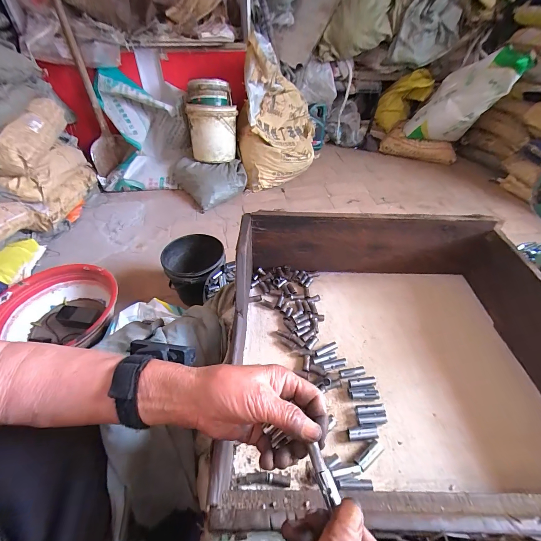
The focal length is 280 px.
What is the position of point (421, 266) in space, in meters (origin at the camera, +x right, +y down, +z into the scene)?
(0.295, -0.007, 0.541)

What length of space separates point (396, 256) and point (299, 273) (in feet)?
0.61

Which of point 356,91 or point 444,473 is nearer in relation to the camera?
point 444,473

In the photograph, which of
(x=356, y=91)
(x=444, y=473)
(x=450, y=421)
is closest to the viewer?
(x=444, y=473)

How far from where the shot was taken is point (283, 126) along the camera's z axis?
1656 millimetres

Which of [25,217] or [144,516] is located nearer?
[144,516]

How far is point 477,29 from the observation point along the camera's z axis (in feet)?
6.37

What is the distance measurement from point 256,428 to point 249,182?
1.43m

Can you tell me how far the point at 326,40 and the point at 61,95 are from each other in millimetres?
1775

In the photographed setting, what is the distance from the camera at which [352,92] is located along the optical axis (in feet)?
7.10

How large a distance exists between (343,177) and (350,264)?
1.18m

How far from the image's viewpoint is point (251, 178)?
1.53 meters

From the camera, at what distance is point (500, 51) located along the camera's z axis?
4.952ft

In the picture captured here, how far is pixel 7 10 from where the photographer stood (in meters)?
1.11

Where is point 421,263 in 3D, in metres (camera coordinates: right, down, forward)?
(0.293, -0.013, 0.534)

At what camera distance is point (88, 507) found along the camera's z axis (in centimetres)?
32.4

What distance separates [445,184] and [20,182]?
2.23 m

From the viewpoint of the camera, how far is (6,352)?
0.892ft

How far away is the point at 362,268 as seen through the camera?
55.2 cm

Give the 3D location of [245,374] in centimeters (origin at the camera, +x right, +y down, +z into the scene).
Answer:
(-2.2, 9.2, 24.4)

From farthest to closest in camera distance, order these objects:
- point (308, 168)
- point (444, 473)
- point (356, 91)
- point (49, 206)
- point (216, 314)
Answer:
point (356, 91), point (308, 168), point (49, 206), point (216, 314), point (444, 473)

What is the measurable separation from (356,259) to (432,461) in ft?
1.06

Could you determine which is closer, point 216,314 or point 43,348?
point 43,348
